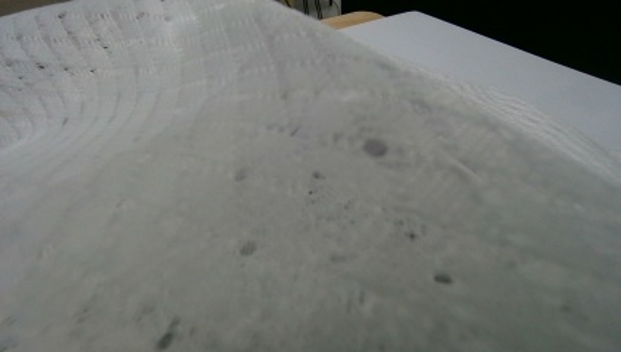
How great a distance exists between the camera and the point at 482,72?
0.27 m

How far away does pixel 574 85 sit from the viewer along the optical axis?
25.4 centimetres

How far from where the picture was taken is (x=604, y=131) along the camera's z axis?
21.2 centimetres

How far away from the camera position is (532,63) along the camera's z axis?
0.28 m

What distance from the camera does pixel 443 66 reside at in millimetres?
275

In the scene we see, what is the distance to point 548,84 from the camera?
10.08 inches

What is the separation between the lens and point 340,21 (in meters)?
0.40

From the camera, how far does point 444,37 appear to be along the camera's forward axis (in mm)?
322

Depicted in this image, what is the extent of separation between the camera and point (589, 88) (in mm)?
251
